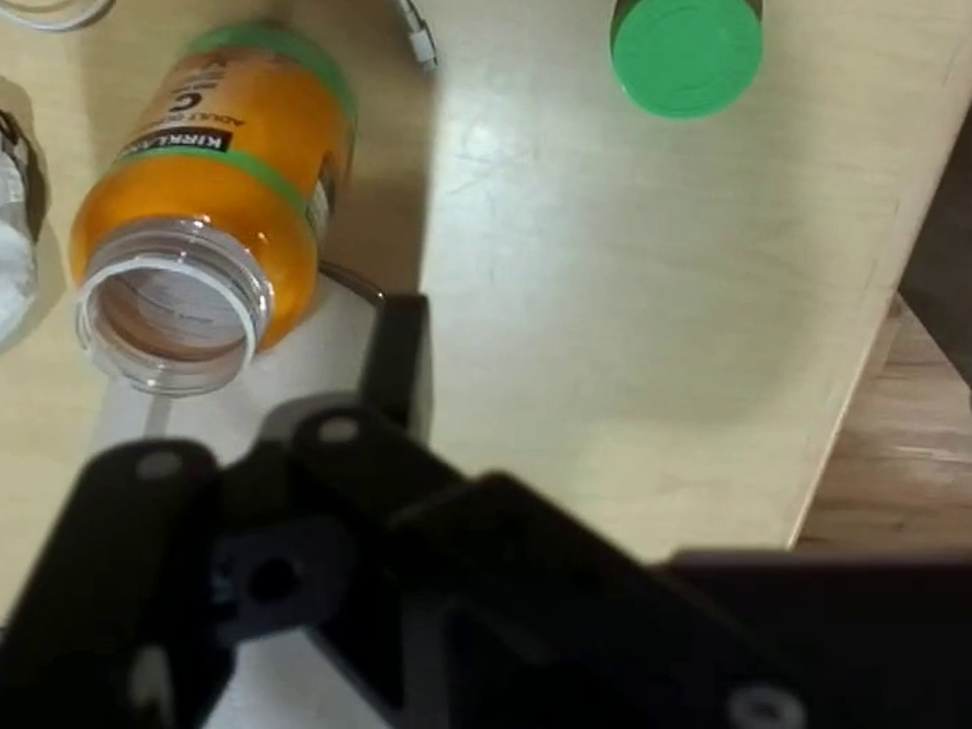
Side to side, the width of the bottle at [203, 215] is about 8.6 cm.
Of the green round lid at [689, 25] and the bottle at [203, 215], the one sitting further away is the green round lid.
